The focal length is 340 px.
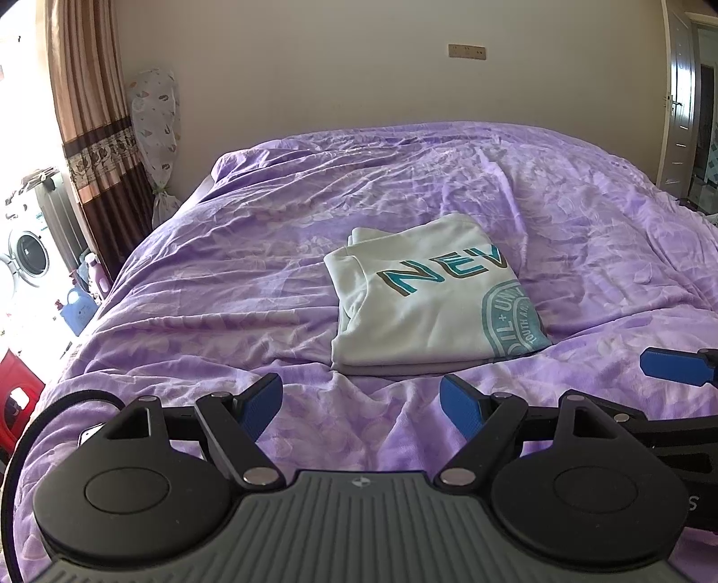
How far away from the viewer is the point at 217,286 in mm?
480

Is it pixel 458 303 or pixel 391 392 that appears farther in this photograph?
pixel 458 303

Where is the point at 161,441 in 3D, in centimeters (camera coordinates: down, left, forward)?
(3.4, 4.8, 6.5)

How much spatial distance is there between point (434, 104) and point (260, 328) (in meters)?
2.017

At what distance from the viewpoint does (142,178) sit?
1613 millimetres

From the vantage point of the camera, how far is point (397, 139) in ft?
3.685

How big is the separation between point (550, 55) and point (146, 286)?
8.518 feet

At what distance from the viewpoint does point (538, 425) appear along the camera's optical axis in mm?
83

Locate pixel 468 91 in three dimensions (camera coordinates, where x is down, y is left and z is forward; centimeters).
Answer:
(-134.3, -70.4, 177.1)

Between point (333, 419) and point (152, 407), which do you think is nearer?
point (152, 407)

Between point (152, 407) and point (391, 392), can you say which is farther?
point (391, 392)

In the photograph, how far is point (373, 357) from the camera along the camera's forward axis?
327 millimetres

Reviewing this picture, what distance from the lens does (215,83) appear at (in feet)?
5.272

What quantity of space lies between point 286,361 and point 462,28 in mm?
2238

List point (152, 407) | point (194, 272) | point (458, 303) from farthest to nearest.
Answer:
point (194, 272) > point (458, 303) > point (152, 407)

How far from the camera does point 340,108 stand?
1820 millimetres

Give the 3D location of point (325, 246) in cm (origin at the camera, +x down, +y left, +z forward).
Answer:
(-8.9, 5.7, 56.2)

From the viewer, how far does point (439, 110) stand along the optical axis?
1.853 metres

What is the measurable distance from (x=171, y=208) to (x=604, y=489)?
2.239m

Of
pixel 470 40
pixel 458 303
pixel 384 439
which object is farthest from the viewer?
pixel 470 40

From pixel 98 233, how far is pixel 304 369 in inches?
62.29

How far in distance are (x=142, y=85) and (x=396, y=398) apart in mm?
2191

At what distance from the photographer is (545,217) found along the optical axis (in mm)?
604
